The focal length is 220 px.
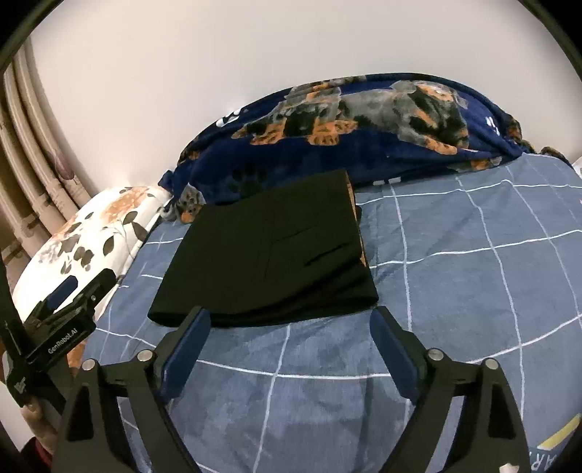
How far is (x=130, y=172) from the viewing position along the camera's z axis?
0.61 metres

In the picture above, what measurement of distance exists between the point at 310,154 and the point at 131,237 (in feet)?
1.56

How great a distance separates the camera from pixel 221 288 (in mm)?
258

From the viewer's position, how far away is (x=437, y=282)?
0.660 ft

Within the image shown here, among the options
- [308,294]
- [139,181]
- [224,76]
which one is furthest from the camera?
[139,181]

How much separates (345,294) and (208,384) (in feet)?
0.59

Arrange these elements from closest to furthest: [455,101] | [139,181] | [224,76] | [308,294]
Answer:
[308,294]
[455,101]
[224,76]
[139,181]

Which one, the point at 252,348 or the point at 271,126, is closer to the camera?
the point at 252,348

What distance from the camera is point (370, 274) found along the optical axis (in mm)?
213

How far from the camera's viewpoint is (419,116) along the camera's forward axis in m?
0.26

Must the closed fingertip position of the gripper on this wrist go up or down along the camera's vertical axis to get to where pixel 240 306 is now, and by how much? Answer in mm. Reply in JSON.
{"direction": "down", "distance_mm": 29}

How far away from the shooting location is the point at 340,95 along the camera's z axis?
1.111ft

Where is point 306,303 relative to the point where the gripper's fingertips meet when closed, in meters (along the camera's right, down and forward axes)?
(0.014, 0.020, 0.087)

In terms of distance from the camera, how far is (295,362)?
19.8 centimetres

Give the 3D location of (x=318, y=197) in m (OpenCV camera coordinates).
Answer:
(0.035, -0.062, 0.282)

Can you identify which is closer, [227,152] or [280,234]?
[280,234]

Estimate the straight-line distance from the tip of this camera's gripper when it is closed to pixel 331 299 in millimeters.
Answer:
92

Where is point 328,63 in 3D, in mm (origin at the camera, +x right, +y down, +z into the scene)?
(78, -383, 348)

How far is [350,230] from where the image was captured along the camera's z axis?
0.738 ft

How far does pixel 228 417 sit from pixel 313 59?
1.976ft

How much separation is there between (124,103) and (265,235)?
25.44 inches

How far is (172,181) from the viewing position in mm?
549

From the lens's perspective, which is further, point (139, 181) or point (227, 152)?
point (139, 181)

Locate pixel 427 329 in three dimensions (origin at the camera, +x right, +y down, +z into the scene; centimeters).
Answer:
(12.9, 7.9, 17.4)

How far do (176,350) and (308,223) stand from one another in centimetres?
21.4

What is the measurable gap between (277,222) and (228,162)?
7.01 inches

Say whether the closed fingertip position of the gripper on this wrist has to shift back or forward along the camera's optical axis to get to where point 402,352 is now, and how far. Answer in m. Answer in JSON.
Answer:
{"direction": "back", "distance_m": 0.057}
